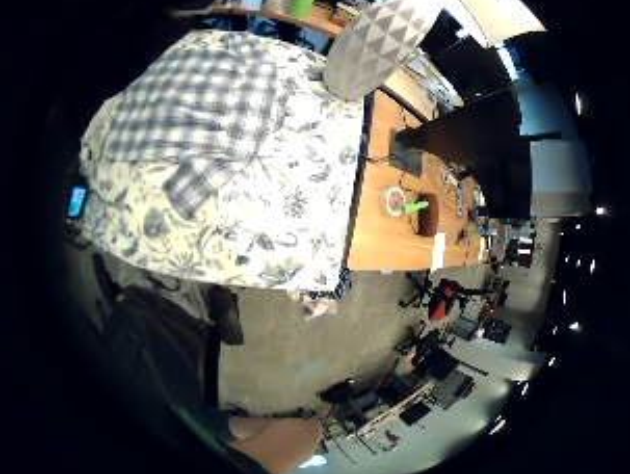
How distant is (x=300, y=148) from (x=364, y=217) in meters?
0.321

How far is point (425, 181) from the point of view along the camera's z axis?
660 millimetres

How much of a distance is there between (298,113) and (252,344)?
6.088ft

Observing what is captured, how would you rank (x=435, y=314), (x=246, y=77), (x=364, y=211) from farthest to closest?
1. (x=435, y=314)
2. (x=364, y=211)
3. (x=246, y=77)

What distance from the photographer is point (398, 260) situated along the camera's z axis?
0.664 metres

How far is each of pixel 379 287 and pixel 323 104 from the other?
195.7 cm

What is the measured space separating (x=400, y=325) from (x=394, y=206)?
2.471 metres

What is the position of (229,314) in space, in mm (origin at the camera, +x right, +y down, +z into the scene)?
(-329, 315, 561)

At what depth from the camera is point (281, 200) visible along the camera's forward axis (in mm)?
394

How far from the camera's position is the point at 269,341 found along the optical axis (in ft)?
4.812

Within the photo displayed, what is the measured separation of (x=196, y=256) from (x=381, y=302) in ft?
6.913

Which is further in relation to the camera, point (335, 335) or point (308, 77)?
point (335, 335)

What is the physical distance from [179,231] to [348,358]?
244.3 cm

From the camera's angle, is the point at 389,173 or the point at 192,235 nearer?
the point at 192,235

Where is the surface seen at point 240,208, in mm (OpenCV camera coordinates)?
(-181, -64, 363)

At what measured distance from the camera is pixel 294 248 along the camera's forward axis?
431 mm

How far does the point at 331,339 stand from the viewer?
1.744 m

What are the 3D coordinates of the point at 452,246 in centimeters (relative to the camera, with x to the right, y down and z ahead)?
(90.5, 9.4, 86.4)

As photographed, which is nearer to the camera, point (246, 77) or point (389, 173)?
point (246, 77)

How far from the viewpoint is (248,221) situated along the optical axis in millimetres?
376

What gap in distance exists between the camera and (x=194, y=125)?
26.0cm

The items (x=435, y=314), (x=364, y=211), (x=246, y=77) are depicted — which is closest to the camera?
(x=246, y=77)

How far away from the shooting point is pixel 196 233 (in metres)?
0.337
